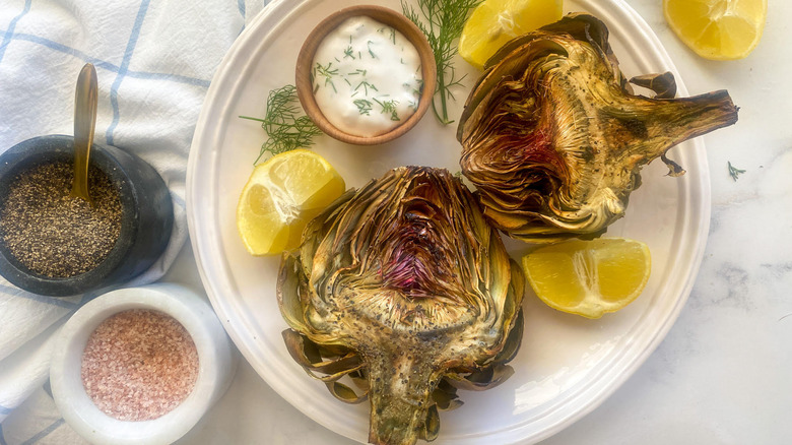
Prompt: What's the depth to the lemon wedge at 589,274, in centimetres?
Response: Depth: 43.3 cm.

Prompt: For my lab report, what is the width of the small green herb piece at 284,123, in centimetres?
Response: It's about 3.4 cm across.

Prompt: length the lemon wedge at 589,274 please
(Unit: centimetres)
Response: Roughly 6.3 cm.

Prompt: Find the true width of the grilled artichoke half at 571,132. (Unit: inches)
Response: Best guess: 3.9 in.

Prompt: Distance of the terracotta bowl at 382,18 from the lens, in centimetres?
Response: I'd say 43.0 cm.

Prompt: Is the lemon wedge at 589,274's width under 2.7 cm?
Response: Nope

